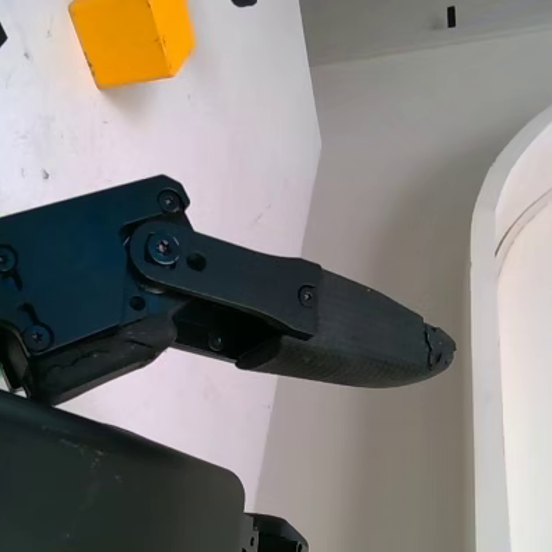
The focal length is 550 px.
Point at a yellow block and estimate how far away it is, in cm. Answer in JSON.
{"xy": [132, 39], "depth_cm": 30.3}
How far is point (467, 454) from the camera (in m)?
0.800
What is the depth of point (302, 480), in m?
0.940
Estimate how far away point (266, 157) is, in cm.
73.0
